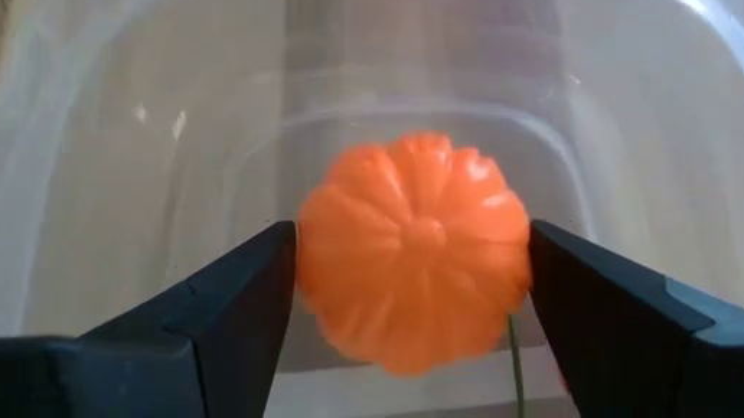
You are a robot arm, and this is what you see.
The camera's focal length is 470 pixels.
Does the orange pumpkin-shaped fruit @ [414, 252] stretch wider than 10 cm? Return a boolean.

false

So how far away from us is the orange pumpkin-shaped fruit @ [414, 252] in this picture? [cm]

9.2 cm

